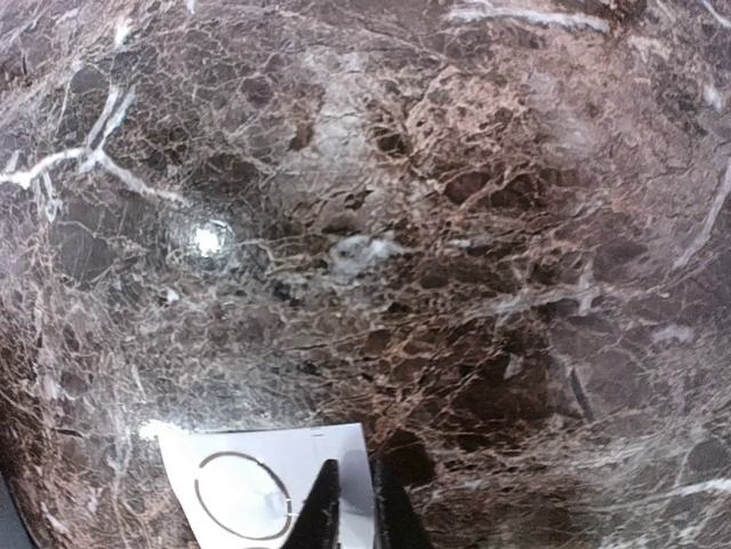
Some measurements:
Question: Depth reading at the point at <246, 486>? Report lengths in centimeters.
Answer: 10.2 cm

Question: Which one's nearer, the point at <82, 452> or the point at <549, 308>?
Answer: The point at <549, 308>

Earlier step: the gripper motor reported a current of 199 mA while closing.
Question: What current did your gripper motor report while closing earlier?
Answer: It reported a current of 199 mA.

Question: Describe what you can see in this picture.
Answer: A shiny brown marbled surface with pale veins fills most of the view, with a white sheet bearing a dark curved line near the bottom and dark gripper tips beside it.

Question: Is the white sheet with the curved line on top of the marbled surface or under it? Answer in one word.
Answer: On

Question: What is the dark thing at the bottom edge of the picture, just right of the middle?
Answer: It looks like the dark tips of your gripper.

